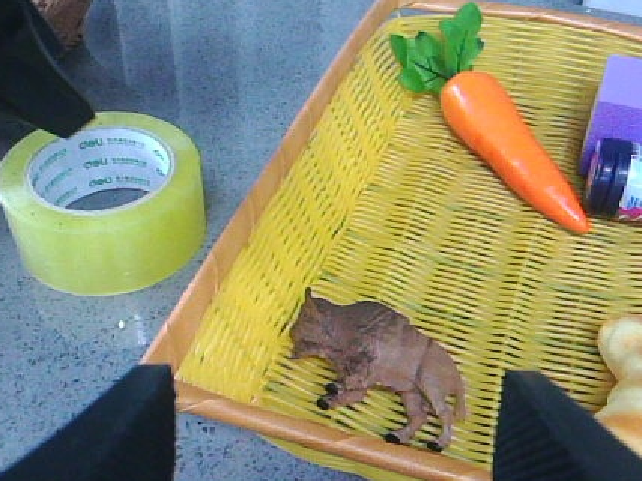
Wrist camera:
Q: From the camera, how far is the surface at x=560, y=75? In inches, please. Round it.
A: 21 in
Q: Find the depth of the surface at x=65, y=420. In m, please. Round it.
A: 0.36 m
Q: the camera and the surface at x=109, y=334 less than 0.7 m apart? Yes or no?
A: yes
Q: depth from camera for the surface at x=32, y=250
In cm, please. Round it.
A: 40 cm
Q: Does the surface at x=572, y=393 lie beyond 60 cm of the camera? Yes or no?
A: no
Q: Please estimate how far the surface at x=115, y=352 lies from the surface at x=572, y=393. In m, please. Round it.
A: 0.23 m
